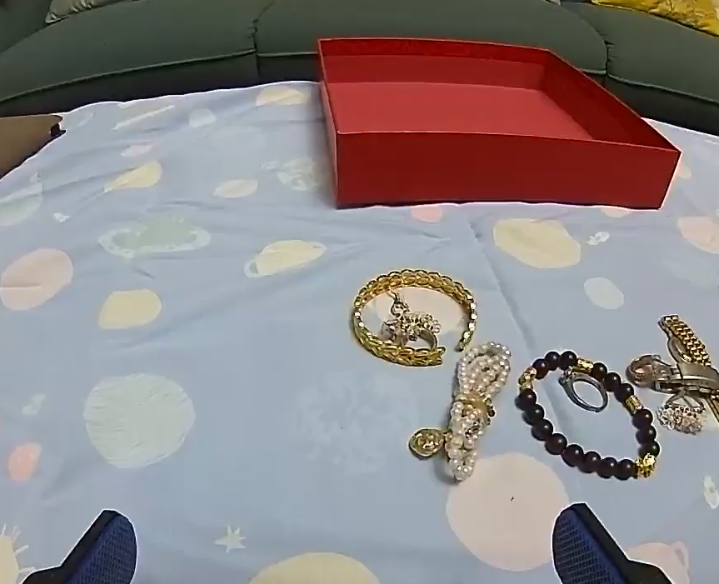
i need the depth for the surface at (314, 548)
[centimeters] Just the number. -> 16.0
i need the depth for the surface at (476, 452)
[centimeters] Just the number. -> 18.9
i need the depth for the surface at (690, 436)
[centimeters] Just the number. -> 19.3
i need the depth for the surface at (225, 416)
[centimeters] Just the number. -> 20.1
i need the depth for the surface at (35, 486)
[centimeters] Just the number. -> 17.0
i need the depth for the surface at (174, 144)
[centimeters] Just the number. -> 39.2
